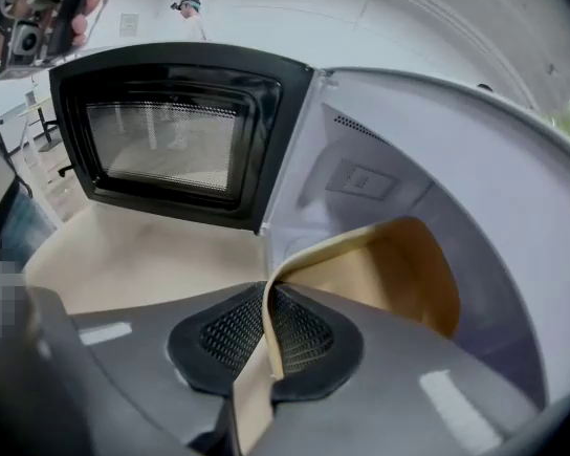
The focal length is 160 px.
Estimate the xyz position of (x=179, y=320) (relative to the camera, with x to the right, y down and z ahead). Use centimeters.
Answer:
(-4.4, 4.0, 5.5)

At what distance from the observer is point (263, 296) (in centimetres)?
10.2

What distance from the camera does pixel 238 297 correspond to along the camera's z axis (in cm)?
8.4

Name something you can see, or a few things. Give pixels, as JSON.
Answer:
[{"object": "door", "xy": [175, 134]}, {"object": "table", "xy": [138, 255]}, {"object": "tan food container", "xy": [400, 270]}]

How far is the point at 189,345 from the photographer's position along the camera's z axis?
0.047 metres

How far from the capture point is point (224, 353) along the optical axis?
0.071 m

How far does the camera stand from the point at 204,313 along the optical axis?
6.3 centimetres

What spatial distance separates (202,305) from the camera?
0.225ft

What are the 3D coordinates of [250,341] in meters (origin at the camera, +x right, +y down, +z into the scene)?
(-0.022, 0.078, 0.096)

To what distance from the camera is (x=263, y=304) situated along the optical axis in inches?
3.99

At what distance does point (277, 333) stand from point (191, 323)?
0.227 ft

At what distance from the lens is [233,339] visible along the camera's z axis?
0.077 meters

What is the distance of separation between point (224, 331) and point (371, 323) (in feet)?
0.226
